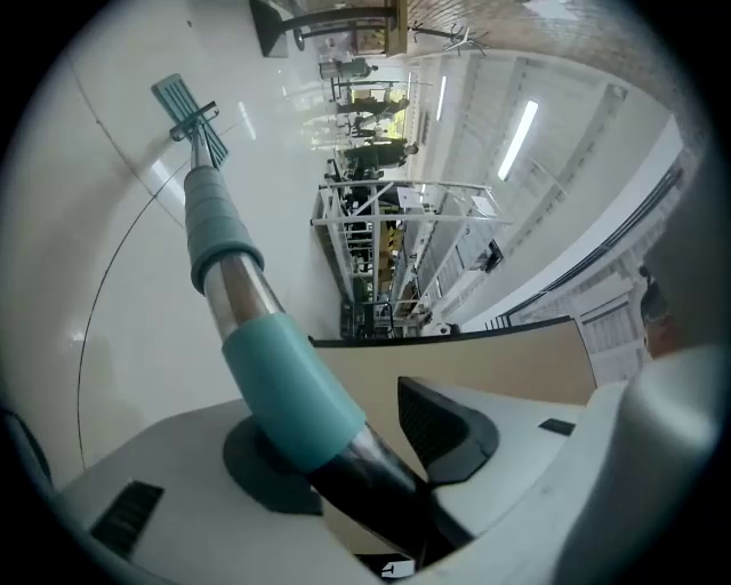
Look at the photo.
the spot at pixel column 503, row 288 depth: 2319 millimeters.
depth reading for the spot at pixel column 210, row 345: 399 millimeters.
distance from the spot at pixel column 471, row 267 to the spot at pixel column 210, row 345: 2515 millimeters.
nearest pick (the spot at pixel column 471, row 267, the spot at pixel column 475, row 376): The spot at pixel column 475, row 376.
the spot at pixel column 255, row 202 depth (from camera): 614 millimeters.
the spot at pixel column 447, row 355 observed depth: 630 millimeters.
